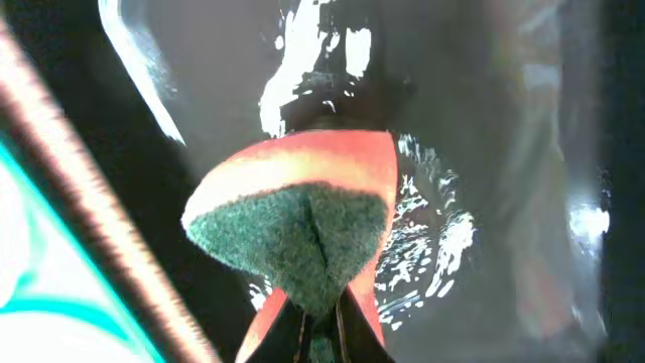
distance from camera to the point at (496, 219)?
~14.2 cm
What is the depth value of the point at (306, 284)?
~7.5 cm
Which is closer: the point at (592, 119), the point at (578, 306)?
The point at (592, 119)
